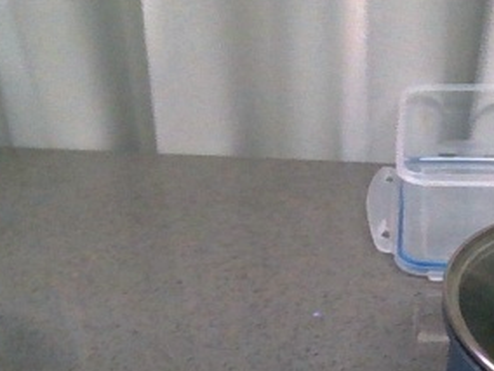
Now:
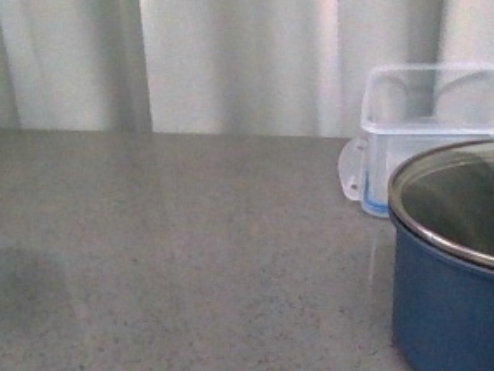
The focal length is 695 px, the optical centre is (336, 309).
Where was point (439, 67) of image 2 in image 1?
[479, 87]
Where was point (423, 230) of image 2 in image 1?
[486, 360]
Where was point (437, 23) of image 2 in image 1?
[478, 35]
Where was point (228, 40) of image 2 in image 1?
[242, 53]
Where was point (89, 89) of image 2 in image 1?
[87, 104]
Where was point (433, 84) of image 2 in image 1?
[472, 105]
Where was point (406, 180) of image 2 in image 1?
[462, 270]
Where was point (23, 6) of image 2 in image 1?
[12, 13]
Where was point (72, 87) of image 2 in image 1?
[68, 103]
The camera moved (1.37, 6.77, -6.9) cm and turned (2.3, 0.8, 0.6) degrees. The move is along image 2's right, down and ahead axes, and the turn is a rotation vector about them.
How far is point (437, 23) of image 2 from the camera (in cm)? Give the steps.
In image 1: (478, 35)
Lens distortion: small
With the camera's turn undone = (478, 35) rotated by (-2.3, -0.8, -0.6) degrees = (463, 66)
Disparity in y = 66 - 23 = 43 px
Pixels from centre = 66 - 309 = -243 px
Depth = (focal length · move down - pixels from centre · move ahead) / disparity = (695 · 6.77 - (-243) · (-6.9)) / 43 = (4705.15 - 1676.7) / 43 = 3028.45 / 43 = 70.4 cm
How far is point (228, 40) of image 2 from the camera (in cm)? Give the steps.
In image 1: (242, 53)
Lens distortion: small
With the camera's turn undone = (242, 53) rotated by (-2.3, -0.8, -0.6) degrees = (231, 85)
Disparity in y = 85 - 40 = 45 px
Pixels from centre = 85 - 309 = -224 px
Depth = (focal length · move down - pixels from centre · move ahead) / disparity = (695 · 6.77 - (-224) · (-6.9)) / 45 = (4705.15 - 1545.6) / 45 = 3159.55 / 45 = 70.2 cm
